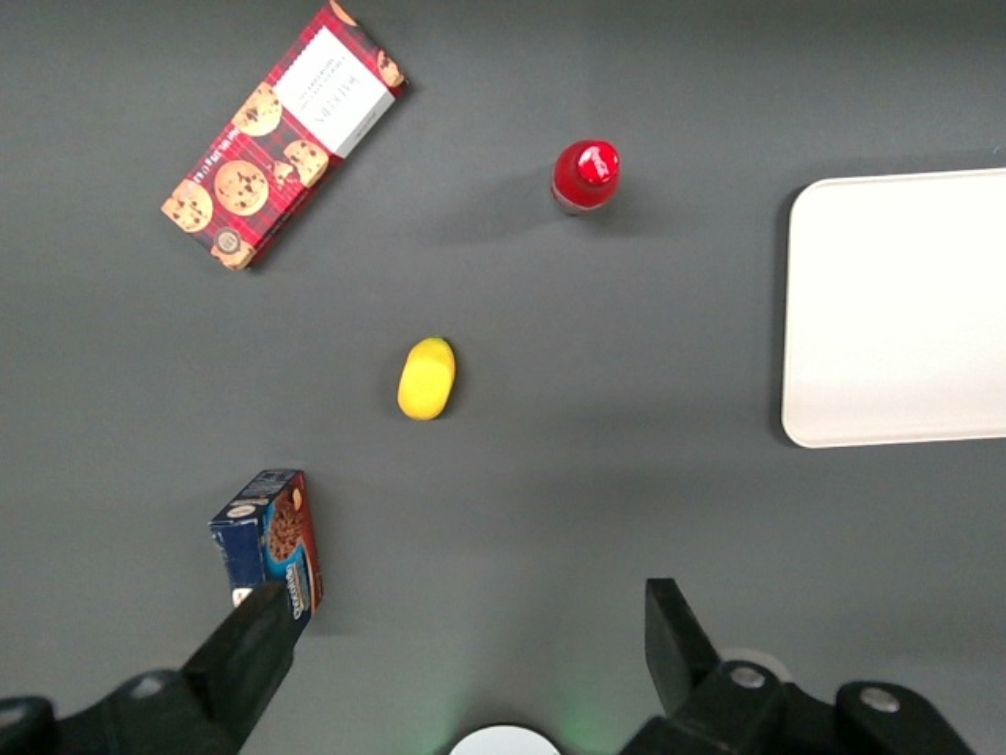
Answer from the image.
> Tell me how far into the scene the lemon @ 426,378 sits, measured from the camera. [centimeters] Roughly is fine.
Roughly 58 cm.
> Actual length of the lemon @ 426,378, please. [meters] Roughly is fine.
Roughly 0.08 m.
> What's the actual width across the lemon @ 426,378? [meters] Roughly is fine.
Roughly 0.05 m.
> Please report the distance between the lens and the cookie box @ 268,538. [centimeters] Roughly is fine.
Roughly 55 cm.
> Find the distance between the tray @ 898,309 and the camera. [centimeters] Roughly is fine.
Roughly 60 cm.
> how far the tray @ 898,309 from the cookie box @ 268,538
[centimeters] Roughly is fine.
Roughly 64 cm.
